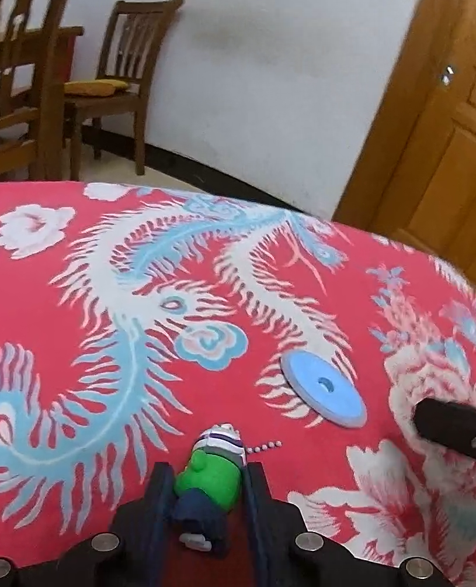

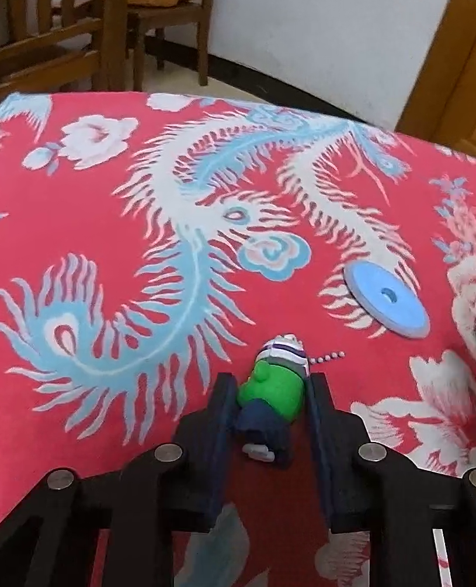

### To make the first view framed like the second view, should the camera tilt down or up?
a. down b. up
a

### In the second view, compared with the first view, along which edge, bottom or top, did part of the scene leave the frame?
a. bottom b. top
b

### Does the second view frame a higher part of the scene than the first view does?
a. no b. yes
a

